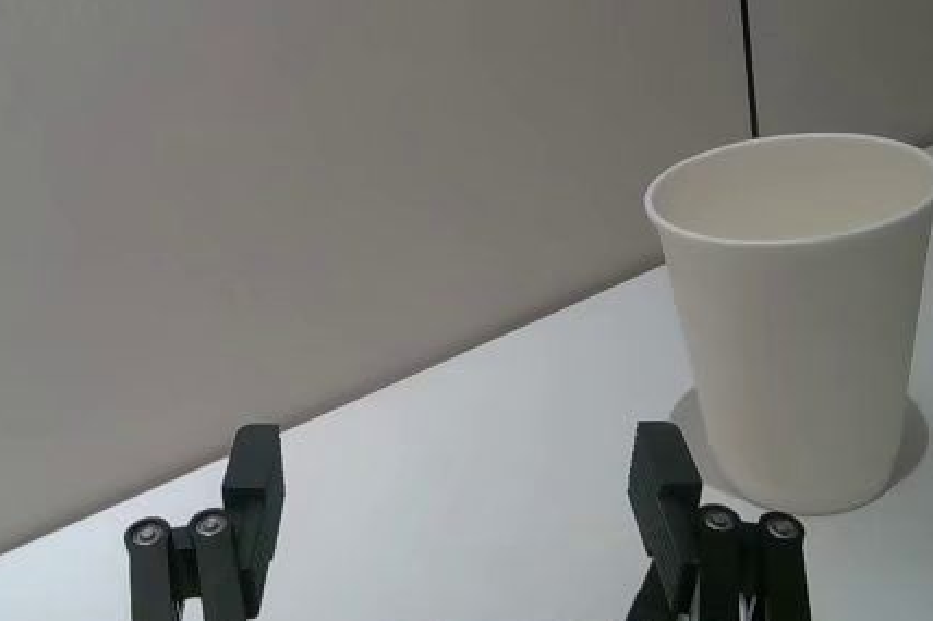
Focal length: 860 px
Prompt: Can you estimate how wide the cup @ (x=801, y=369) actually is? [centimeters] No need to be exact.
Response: 7 centimeters.

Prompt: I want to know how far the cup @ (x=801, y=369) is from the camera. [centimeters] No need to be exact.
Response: 26 centimeters.

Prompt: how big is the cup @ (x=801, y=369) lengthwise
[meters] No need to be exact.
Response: 0.13 meters.

